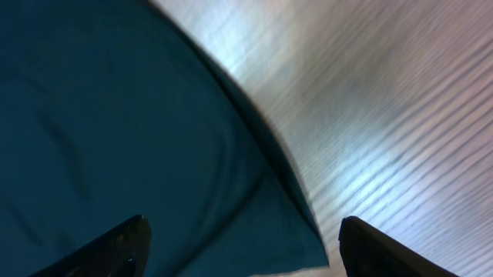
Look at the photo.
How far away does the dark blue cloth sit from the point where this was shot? About 229 mm from the camera.
